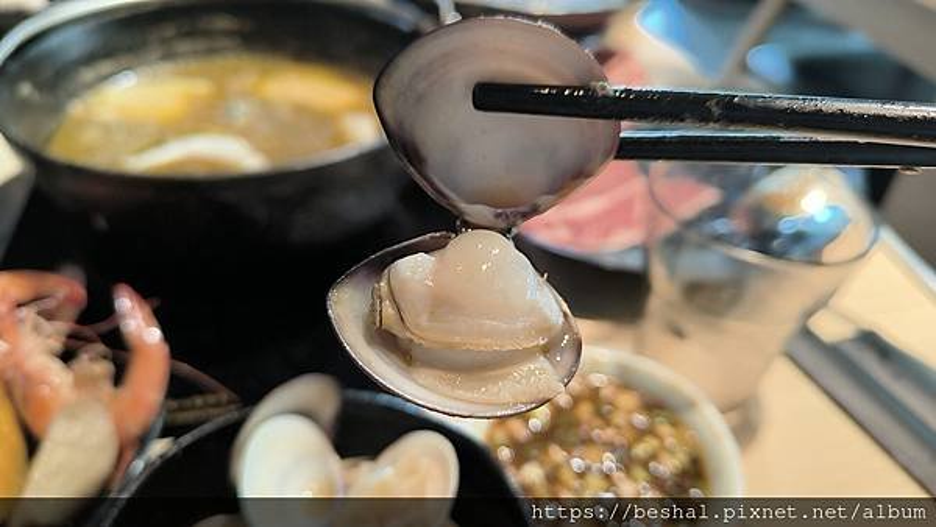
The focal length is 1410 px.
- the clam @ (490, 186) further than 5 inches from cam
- yep
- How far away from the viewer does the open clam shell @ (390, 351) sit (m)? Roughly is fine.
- ~0.28 metres
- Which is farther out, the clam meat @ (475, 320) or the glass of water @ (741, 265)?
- the glass of water
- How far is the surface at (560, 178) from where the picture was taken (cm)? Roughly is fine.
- ~28 centimetres
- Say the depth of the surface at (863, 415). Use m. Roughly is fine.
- ~0.38 metres
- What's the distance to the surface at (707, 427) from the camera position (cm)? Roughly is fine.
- ~36 centimetres
